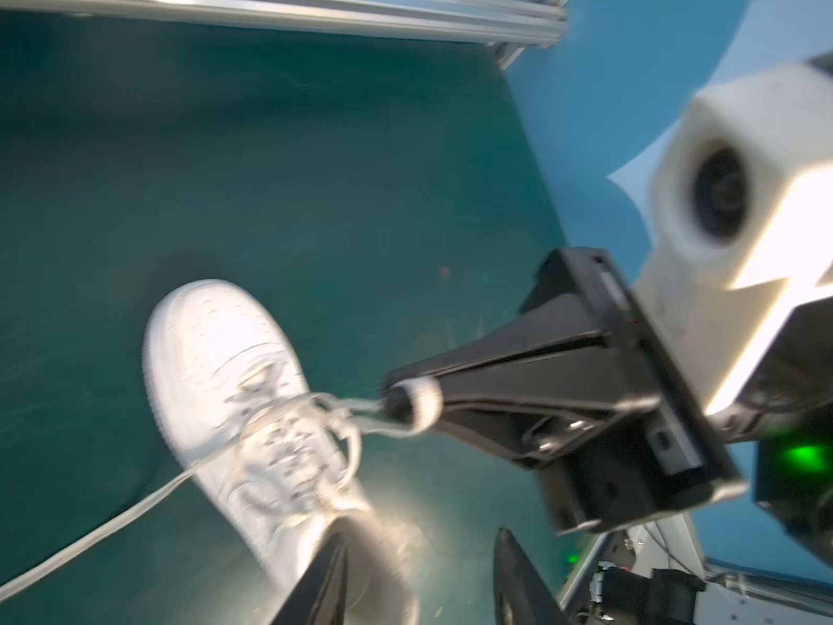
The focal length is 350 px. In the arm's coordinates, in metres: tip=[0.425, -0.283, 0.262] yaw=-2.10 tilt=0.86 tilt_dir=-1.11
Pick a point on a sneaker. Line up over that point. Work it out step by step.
Sneaker: pixel (229, 396)
Going straight down, the gripper lands at: (279, 471)
Offset right in the picture ≈ -0.032 m
Offset up in the picture ≈ 0.046 m
Picture right, in the arm's axes = (cos(yaw), sin(yaw)) = (cos(-2.10), sin(-2.10)) = (-0.505, -0.863)
Picture up, in the arm's axes = (-sin(yaw), cos(yaw)) = (0.863, -0.505)
Move = offset right * picture right + offset up * picture up = -0.032 * (-0.505, -0.863) + 0.046 * (0.863, -0.505) = (0.056, 0.004) m
New position = tip + move = (0.425, -0.283) + (0.056, 0.004) = (0.481, -0.279) m
Length of the move = sqrt(0.056^2 + 0.004^2) = 0.056 m
Lined up to begin with (within 0.02 m)? 0.056 >= 0.02, so no
